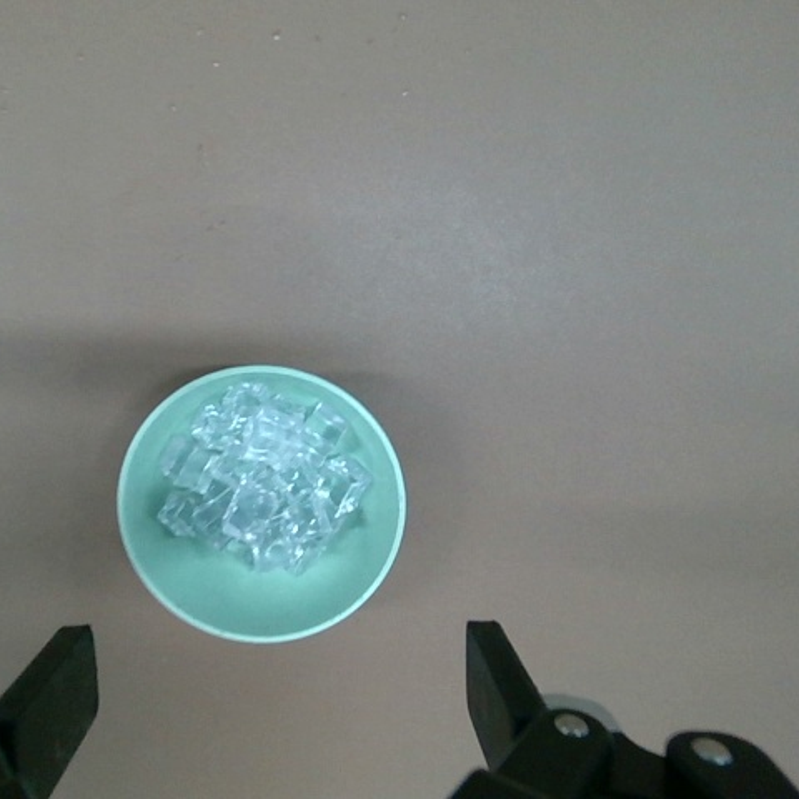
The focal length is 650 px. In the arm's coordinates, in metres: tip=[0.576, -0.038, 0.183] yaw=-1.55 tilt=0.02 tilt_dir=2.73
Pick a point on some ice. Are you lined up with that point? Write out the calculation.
Ice: at (265, 490)
Where the gripper would land: (302, 474)
Offset right in the picture ≈ -0.019 m
Offset up in the picture ≈ -0.009 m
Picture right, in the arm's axes = (cos(yaw), sin(yaw)) = (cos(-1.55), sin(-1.55)) = (0.021, -1.000)
Picture up, in the arm's axes = (-sin(yaw), cos(yaw)) = (1.000, 0.021)
Move = offset right × picture right + offset up × picture up = -0.019 × (0.021, -1.000) + (-0.009) × (1.000, 0.021) = (-0.009, 0.019) m
New position = tip + move = (0.576, -0.038) + (-0.009, 0.019) = (0.567, -0.019) m
Length of the move = √((-0.009)² + 0.019²) = 0.021 m
Lined up (within 0.02 m)? 0.021 ≥ 0.02, so no
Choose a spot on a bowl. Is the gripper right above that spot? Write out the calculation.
Bowl: at (207, 586)
Where the gripper would land: (302, 474)
Offset right in the picture ≈ -0.048 m
Offset up in the picture ≈ -0.054 m
Picture right, in the arm's axes = (cos(yaw), sin(yaw)) = (cos(-1.55), sin(-1.55)) = (0.021, -1.000)
Picture up, in the arm's axes = (-sin(yaw), cos(yaw)) = (1.000, 0.021)
Move = offset right × picture right + offset up × picture up = -0.048 × (0.021, -1.000) + (-0.054) × (1.000, 0.021) = (-0.055, 0.047) m
New position = tip + move = (0.576, -0.038) + (-0.055, 0.047) = (0.521, 0.009) m
Length of the move = √((-0.055)² + 0.047²) = 0.072 m
Lined up (within 0.02 m)? 0.072 ≥ 0.02, so no
